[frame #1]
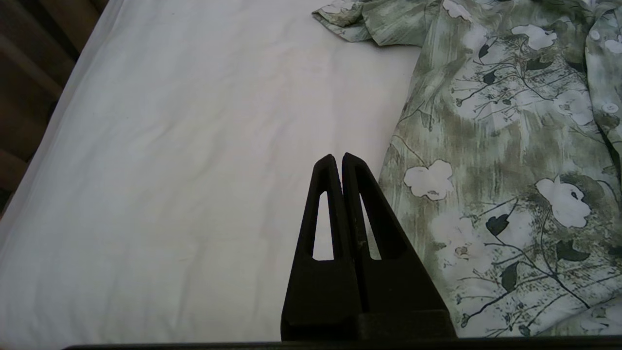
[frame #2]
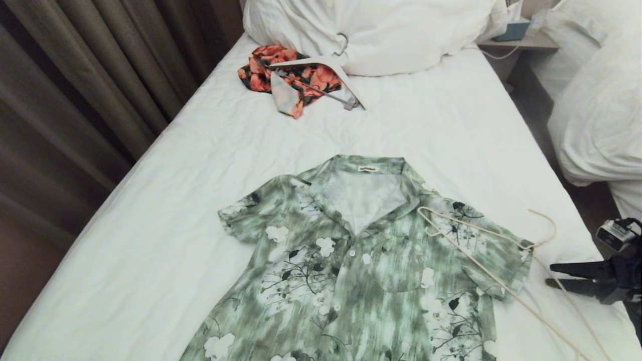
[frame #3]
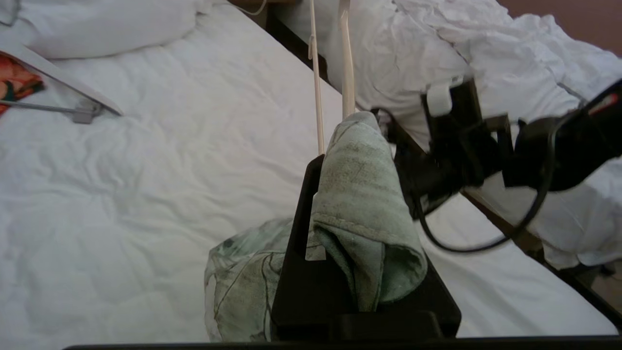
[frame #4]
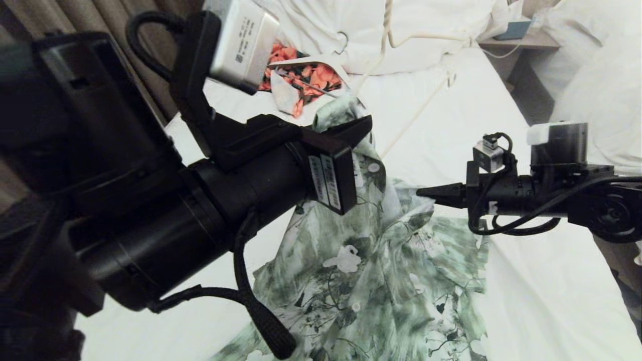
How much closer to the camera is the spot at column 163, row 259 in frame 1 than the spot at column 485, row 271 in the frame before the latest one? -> 0.22 m
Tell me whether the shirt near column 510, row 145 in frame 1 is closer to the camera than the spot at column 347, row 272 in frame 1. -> no
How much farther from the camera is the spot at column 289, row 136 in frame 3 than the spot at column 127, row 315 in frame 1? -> 0.38 m
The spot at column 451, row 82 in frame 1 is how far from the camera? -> about 0.34 m
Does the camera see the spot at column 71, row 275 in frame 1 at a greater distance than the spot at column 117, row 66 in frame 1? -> no
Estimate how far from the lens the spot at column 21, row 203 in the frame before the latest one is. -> about 0.44 m
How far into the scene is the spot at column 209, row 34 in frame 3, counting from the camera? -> about 0.92 m
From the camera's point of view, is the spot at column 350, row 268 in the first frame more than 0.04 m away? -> yes
